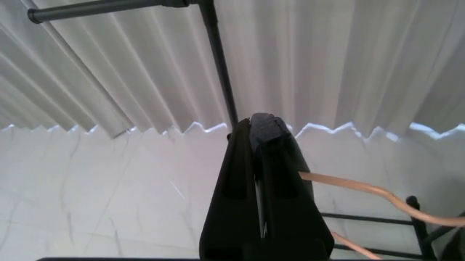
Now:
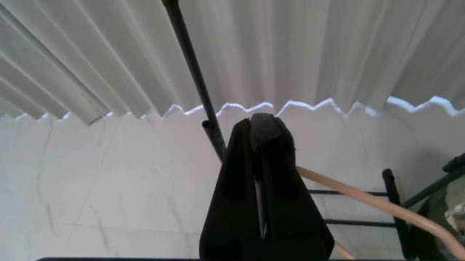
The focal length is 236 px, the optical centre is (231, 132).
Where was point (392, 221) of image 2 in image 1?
[419, 252]
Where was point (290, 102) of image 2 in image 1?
[309, 125]
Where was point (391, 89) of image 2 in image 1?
[414, 114]
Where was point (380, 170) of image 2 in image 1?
[404, 197]
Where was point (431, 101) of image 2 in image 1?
[458, 128]
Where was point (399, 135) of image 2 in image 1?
[423, 162]
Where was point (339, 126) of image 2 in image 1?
[360, 150]
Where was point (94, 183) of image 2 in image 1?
[114, 195]
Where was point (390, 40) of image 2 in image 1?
[412, 66]
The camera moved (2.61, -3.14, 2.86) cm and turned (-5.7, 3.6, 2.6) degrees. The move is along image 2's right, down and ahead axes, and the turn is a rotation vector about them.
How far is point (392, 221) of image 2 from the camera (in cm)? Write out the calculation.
Same point in image 1: (419, 252)
Lens distortion: small
Without the rotation = (419, 252) rotated by (5.7, -3.6, -2.6) degrees = (393, 212)
Parallax in y = 212 − 221 = -9 px, too small to triangulate
Depth ≈ 108.6 cm
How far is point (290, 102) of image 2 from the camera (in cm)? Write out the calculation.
Same point in image 1: (309, 125)
Lens distortion: small
Without the rotation = (309, 125) rotated by (5.7, -3.6, -2.6) degrees = (293, 99)
Parallax in x = 293 − 290 = 3 px, too small to triangulate
Depth ≈ 151.0 cm
